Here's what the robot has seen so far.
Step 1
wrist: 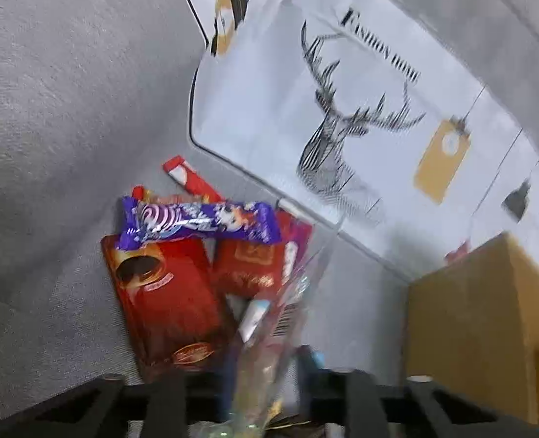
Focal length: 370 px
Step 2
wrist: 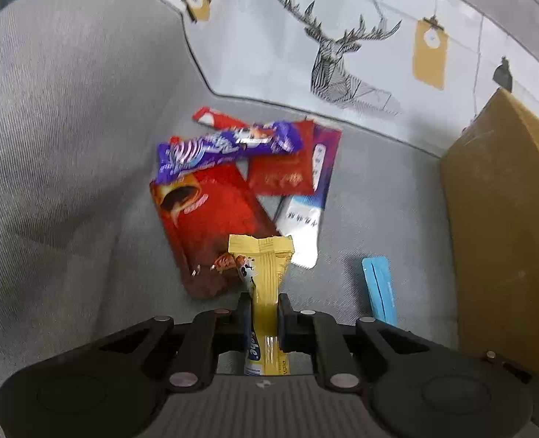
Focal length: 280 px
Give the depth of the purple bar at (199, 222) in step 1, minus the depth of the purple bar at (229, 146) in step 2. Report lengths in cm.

4.7

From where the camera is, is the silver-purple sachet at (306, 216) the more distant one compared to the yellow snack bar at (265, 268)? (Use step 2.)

Yes.

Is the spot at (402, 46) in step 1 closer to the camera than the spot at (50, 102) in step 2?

No.

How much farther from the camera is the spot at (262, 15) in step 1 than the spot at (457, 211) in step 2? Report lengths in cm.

13.0

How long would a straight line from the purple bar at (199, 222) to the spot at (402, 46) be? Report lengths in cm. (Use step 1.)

35.7

